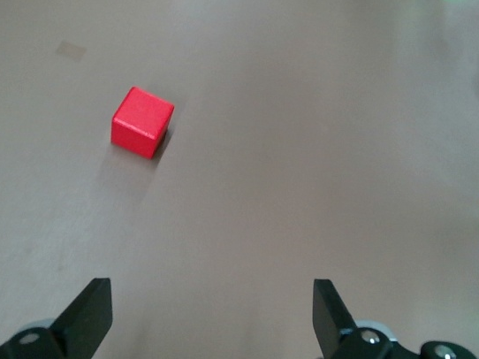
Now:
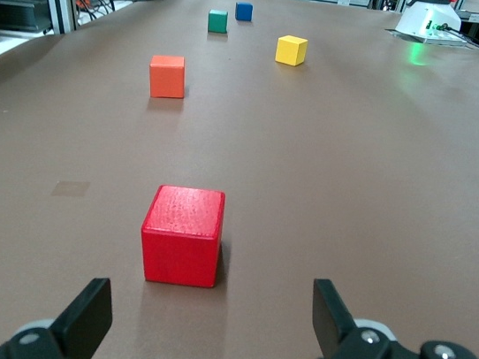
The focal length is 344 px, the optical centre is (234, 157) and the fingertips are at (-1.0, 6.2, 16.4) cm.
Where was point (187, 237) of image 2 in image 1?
[139, 133]
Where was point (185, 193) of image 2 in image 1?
[147, 99]
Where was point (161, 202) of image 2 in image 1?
[129, 102]
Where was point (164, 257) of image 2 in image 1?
[123, 137]
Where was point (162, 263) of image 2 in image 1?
[121, 139]
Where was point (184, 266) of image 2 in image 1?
[135, 144]
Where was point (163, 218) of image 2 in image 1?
[127, 114]
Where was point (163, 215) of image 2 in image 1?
[129, 112]
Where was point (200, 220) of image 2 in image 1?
[150, 123]
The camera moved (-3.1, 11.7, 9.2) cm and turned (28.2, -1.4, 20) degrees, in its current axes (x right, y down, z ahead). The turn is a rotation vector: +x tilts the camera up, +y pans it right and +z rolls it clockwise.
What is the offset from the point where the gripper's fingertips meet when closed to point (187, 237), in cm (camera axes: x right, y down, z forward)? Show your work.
Same point in image 1: (139, 133)
Lens distortion: small
With the camera's turn undone = (139, 133) rotated by (-28.2, 1.4, -20) degrees = (167, 346)
Parallax in y = 346 - 237 = 109 px
Pixels from centre = 346 - 157 = 189 px
Depth = (focal length × move down - pixels from centre × move ahead) / parallax = (344 × 11.7 - 189 × 9.2) / 109 = (4024.8 - 1738.8) / 109 = 2286 / 109 = 21.0 cm
Right of the camera = (x - centre x) × depth / focal length = (187 - 234) × 21.0 / 344 = -2.9 cm
Down from the camera = (y - centre y) × depth / focal length = (237 - 157) × 21.0 / 344 = 4.9 cm
From the fingertips = (right, down, depth) - fingertips = (-2.9, 4.9, 21.0) - (-1.0, 6.2, 16.4) = (-1.9, -1.3, 4.6) cm
Between the fingers? no
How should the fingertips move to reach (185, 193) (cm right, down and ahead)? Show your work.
Same point in image 1: (147, 99)
Lens distortion: small
With the camera's turn undone = (147, 99) rotated by (-28.2, 1.4, -20) degrees = (166, 304)
Parallax in y = 304 - 193 = 111 px
Pixels from centre = 304 - 157 = 147 px
Depth = (focal length × move down - pixels from centre × move ahead) / parallax = (344 × 11.7 - 147 × 9.2) / 111 = (4024.8 - 1352.4) / 111 = 2672.4 / 111 = 24.1 cm
Right of the camera = (x - centre x) × depth / focal length = (185 - 234) × 24.1 / 344 = -3.4 cm
Down from the camera = (y - centre y) × depth / focal length = (193 - 157) × 24.1 / 344 = 2.5 cm
From the fingertips = (right, down, depth) - fingertips = (-3.4, 2.5, 24.1) - (-1.0, 6.2, 16.4) = (-2.4, -3.7, 7.7) cm
Between the fingers? no
